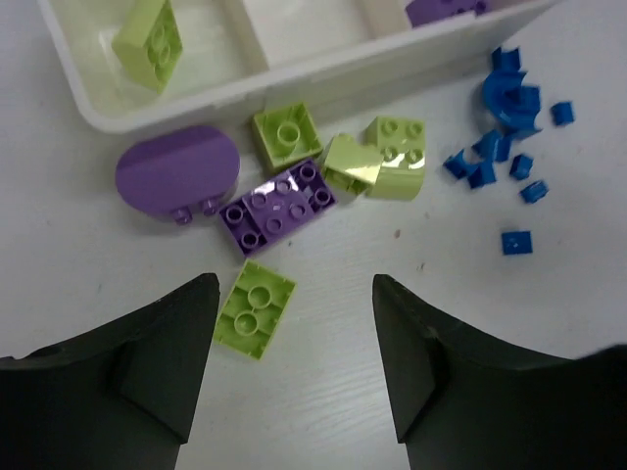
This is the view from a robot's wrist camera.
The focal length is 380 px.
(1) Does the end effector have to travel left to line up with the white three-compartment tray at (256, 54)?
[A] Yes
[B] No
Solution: [A]
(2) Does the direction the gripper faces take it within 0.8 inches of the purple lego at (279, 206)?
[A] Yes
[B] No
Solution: [B]
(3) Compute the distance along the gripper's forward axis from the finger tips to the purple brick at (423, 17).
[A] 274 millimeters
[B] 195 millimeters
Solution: [B]
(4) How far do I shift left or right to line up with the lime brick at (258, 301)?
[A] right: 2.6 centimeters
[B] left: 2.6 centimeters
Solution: [B]
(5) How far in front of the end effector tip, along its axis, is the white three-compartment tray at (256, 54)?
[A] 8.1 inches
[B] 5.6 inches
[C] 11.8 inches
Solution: [B]
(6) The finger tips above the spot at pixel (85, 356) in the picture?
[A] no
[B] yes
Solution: [B]
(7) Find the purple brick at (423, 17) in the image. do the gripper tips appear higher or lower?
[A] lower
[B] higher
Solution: [A]
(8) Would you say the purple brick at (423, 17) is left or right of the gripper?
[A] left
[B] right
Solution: [B]
